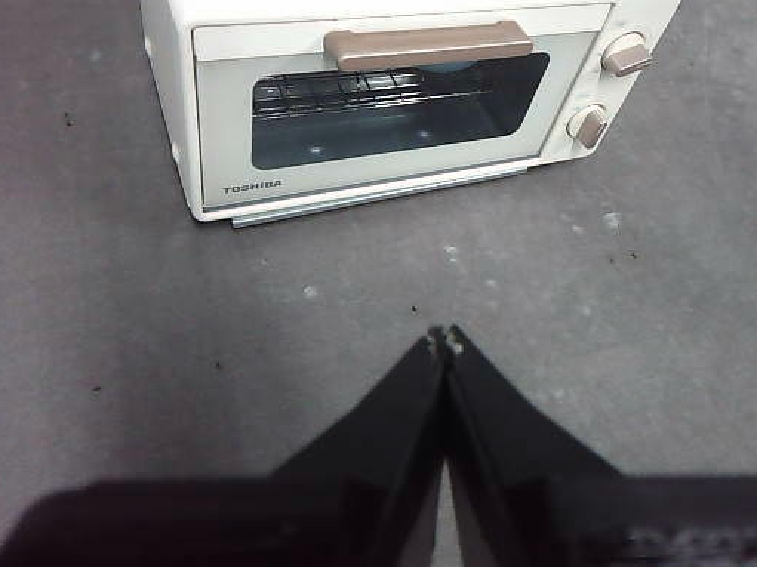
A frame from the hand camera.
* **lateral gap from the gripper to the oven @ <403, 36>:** 2.6 centimeters left
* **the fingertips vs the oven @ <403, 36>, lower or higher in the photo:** lower
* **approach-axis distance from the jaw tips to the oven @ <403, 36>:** 32.4 centimeters
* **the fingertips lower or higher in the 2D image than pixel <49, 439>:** higher
